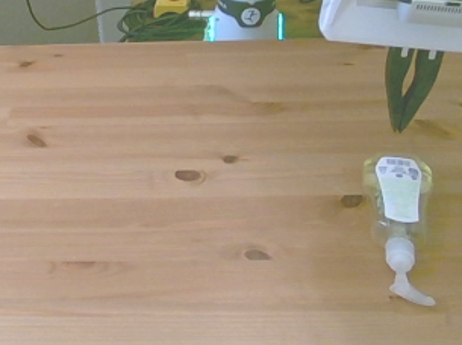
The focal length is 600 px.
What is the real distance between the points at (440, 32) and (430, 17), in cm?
1.8
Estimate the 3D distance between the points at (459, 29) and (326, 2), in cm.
12.8
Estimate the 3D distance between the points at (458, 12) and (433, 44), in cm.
3.6
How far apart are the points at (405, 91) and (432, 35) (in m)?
0.07
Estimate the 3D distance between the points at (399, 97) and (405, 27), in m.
0.08
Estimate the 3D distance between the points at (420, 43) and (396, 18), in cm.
3.5
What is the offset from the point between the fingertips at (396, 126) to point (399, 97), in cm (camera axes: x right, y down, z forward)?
-0.7, -3.1, -2.5
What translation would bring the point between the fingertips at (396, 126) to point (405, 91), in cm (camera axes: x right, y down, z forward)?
-0.2, -3.7, -2.8
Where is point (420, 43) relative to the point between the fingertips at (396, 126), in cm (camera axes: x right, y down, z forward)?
0.1, -8.5, -5.7
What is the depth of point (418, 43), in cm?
58.3
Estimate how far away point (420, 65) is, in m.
0.60
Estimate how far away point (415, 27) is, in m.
0.58
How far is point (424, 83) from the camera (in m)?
0.61
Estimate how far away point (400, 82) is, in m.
0.61
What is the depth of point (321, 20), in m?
0.59
